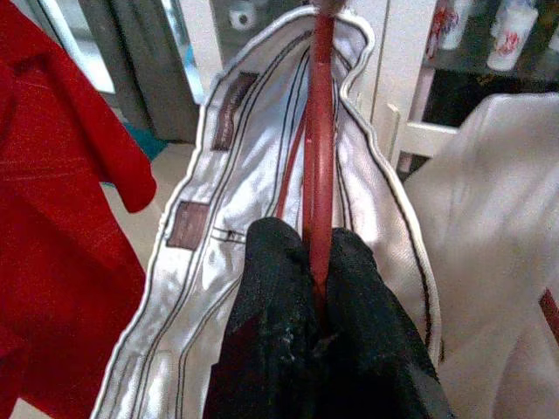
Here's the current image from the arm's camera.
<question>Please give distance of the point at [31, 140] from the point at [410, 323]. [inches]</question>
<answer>It comes to 15.5 inches.</answer>
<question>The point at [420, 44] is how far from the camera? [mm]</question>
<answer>Roughly 540 millimeters.</answer>
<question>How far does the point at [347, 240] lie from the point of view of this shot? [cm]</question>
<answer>The depth is 8.1 centimeters.</answer>
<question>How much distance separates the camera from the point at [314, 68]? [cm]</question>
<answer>The depth is 9.0 centimeters.</answer>
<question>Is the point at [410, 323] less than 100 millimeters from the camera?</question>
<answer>Yes.</answer>
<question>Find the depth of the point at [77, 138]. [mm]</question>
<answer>Around 409 millimeters.</answer>
